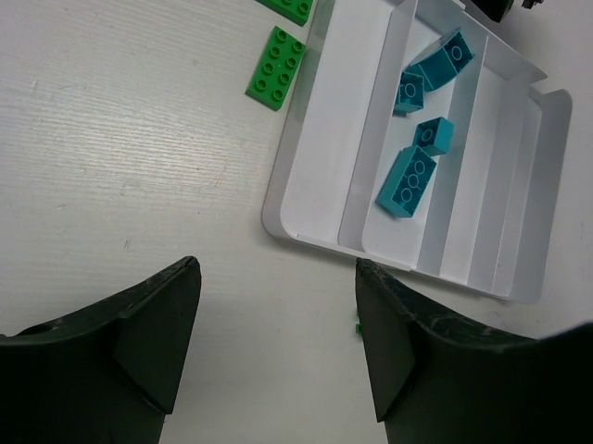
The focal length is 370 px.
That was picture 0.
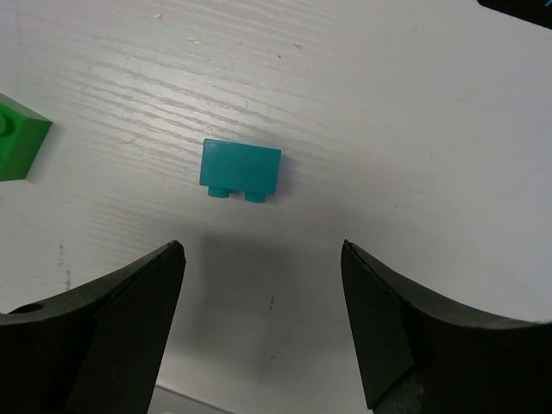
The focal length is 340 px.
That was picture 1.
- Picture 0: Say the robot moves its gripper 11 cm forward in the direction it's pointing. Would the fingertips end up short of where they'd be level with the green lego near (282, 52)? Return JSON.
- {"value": true}
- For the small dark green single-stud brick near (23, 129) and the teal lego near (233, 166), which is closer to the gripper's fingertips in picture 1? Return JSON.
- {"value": "teal lego"}
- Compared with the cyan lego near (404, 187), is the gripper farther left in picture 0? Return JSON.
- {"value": true}
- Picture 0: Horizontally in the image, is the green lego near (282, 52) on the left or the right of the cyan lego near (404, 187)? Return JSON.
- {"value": "left"}
